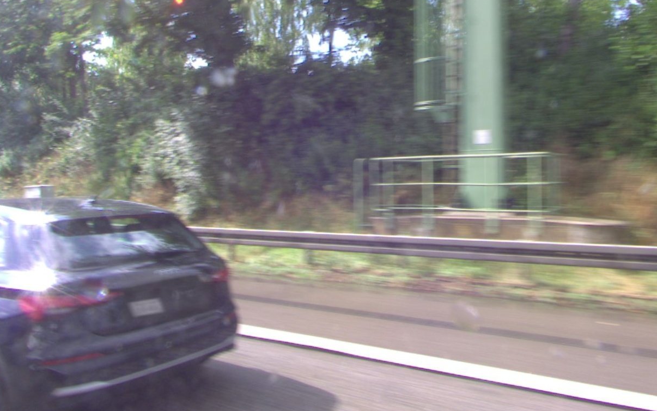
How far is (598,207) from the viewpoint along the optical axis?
9.94m

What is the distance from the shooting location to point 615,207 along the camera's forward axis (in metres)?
10.1

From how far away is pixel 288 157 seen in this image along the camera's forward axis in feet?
51.2

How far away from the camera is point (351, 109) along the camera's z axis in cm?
1639

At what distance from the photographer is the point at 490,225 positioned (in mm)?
9436

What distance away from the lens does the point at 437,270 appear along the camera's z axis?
867cm

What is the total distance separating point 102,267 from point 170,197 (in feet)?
49.2

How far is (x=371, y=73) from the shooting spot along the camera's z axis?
16.8m

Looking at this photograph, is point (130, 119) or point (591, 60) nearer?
point (591, 60)

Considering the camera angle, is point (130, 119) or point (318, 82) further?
point (130, 119)

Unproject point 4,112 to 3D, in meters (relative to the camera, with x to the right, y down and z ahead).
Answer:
(-16.83, -4.67, 28.53)

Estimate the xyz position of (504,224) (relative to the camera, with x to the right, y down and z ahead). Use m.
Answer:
(3.09, 0.32, 9.29)

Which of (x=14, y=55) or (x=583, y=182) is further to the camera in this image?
(x=14, y=55)

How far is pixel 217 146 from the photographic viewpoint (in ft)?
52.7

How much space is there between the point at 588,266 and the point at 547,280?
3.51 feet

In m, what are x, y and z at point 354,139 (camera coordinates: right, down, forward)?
(0.72, -1.74, 14.63)

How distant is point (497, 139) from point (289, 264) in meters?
4.55

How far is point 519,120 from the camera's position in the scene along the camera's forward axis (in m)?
12.4

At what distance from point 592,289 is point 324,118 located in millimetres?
10094

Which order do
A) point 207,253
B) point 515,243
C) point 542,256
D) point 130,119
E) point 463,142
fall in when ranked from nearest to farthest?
1. point 207,253
2. point 542,256
3. point 515,243
4. point 463,142
5. point 130,119

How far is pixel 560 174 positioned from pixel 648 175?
64.6 inches

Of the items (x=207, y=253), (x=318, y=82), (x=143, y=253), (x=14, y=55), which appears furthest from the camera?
(x=14, y=55)

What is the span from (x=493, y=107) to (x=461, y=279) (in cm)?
347
